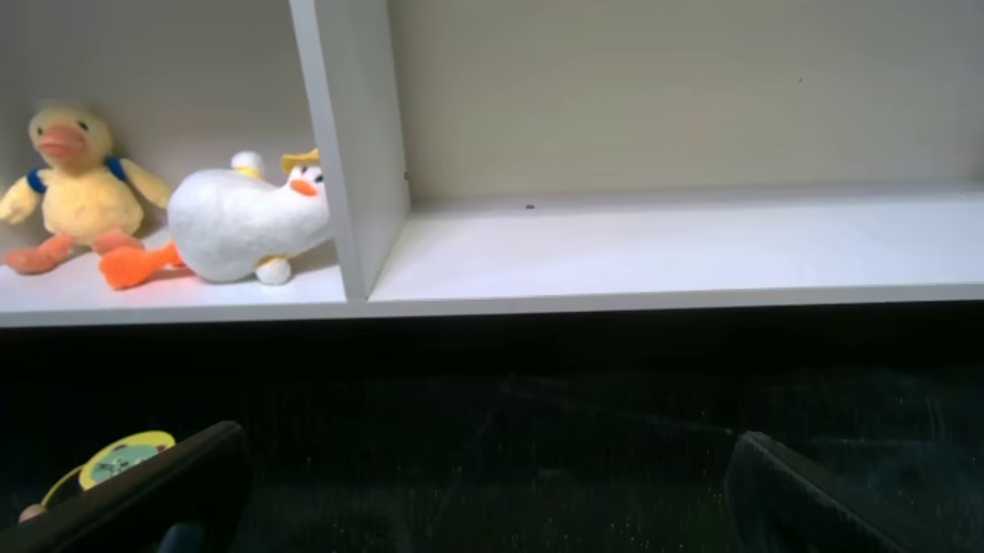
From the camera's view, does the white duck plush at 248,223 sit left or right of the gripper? Left
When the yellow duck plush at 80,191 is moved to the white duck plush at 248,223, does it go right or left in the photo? Right
